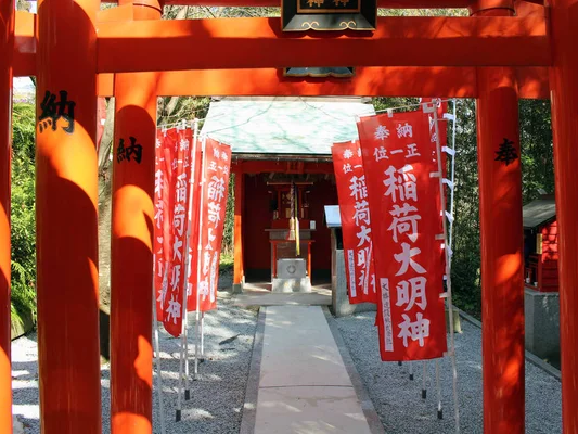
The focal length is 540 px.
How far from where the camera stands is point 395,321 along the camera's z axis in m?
4.55

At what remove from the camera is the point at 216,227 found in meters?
6.61

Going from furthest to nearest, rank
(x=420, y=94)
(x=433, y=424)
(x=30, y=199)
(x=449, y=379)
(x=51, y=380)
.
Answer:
(x=30, y=199), (x=449, y=379), (x=433, y=424), (x=420, y=94), (x=51, y=380)

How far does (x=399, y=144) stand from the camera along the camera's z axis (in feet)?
15.3

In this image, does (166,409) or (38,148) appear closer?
(38,148)

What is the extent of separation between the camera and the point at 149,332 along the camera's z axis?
4.11 metres

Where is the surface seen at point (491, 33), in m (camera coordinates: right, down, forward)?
(1.13, -1.03, 3.02)

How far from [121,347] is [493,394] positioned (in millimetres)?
2771

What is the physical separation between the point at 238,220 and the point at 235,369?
5.56 metres

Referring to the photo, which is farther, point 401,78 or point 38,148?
point 401,78

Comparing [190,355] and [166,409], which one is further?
[190,355]

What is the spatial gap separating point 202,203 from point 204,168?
391mm

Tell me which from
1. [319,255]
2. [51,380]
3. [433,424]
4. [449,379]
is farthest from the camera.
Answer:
[319,255]

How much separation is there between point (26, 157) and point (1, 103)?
9084mm

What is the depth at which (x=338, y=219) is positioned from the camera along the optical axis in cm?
1047

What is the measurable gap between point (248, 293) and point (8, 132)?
1030 centimetres

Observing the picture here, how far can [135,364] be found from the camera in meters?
4.05

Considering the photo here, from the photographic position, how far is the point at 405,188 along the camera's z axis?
181 inches

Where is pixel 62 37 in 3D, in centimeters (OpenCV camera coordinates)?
(-121, -96, 290)

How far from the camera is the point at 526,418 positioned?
531cm

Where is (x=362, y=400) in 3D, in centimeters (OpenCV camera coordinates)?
(76, 190, 561)

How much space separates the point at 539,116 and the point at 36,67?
10.2 m

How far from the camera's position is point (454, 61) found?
9.90 feet
